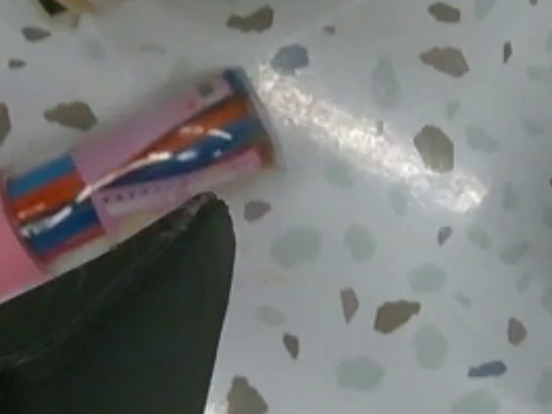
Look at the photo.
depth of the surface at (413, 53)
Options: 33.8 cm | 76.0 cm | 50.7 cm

33.8 cm

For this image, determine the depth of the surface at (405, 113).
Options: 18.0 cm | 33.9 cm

33.9 cm

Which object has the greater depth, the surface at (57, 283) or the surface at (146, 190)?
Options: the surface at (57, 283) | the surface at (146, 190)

the surface at (146, 190)

